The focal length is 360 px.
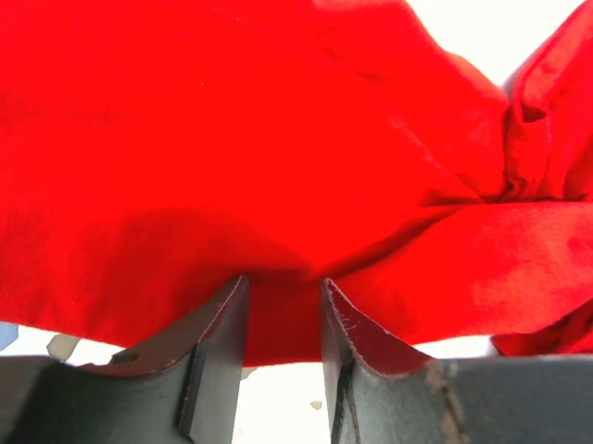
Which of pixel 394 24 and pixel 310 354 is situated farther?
pixel 310 354

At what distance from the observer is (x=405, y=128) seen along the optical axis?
6.06 inches

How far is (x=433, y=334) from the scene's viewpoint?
0.492 ft

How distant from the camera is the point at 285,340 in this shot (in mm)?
151

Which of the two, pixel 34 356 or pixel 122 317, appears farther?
pixel 122 317

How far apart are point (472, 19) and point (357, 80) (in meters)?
0.085

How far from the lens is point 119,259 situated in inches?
4.90

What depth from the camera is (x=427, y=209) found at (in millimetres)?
168

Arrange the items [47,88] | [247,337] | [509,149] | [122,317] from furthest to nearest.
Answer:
[509,149], [247,337], [122,317], [47,88]

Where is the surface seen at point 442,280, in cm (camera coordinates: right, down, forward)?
(6.0, 2.4, 15.4)

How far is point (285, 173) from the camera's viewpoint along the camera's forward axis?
14.4 cm

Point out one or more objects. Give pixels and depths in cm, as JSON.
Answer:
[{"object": "red cloth", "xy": [279, 139], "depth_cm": 14.0}]

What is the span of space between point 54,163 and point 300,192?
0.085 meters

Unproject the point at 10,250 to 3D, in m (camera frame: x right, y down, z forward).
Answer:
(-0.091, 0.008, 0.111)

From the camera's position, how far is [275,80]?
0.430ft

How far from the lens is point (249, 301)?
14.2 centimetres

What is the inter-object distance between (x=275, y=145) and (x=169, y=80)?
43 millimetres

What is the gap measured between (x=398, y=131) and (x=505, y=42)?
95 millimetres
